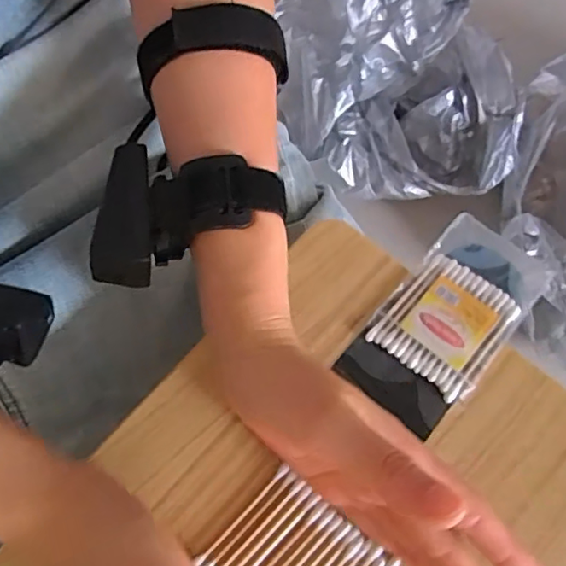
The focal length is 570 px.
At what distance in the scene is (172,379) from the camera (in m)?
0.312

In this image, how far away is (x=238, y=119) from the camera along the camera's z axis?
0.893ft

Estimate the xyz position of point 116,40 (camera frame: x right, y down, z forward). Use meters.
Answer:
(-0.109, -0.158, 0.371)

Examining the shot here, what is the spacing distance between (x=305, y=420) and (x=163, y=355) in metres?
0.198

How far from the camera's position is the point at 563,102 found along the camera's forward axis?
2.925 feet

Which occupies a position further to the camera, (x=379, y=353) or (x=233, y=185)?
(x=379, y=353)

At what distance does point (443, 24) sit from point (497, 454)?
0.722 m

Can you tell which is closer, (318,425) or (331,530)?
(318,425)

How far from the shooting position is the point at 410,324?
1.061ft

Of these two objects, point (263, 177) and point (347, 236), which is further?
point (347, 236)

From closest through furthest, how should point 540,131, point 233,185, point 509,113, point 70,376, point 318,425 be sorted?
1. point 318,425
2. point 233,185
3. point 70,376
4. point 509,113
5. point 540,131

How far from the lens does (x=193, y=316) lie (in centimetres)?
39.1

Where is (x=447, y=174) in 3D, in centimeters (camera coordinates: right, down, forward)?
(26.5, -17.4, 92.0)

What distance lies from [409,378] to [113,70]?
267 millimetres

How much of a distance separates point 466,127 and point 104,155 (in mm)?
756

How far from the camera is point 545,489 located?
0.298 meters

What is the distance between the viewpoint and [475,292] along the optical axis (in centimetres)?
33.6

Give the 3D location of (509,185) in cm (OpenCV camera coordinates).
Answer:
(34.5, -14.8, 87.4)

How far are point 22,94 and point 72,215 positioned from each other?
0.261ft

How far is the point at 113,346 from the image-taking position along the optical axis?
1.246 ft

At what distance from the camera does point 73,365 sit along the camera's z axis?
372mm

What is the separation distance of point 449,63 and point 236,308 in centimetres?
86.9

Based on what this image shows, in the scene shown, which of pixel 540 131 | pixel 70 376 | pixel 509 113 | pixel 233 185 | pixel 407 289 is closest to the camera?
pixel 233 185
